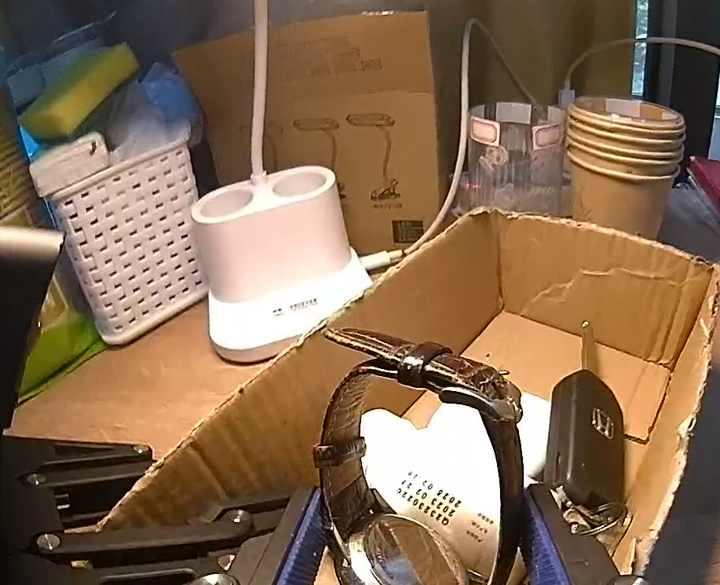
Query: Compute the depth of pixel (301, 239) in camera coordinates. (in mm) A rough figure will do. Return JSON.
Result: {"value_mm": 293}
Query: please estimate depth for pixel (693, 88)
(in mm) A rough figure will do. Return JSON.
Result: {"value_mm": 417}
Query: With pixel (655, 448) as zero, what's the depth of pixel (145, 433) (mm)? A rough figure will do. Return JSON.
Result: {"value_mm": 89}
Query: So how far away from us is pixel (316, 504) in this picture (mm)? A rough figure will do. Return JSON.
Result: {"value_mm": 109}
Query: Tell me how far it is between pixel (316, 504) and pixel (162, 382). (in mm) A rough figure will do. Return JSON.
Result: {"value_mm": 195}
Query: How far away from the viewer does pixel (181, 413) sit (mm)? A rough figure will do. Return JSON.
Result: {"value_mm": 248}
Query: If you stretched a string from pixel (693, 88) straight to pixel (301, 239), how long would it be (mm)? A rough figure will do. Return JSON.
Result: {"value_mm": 468}
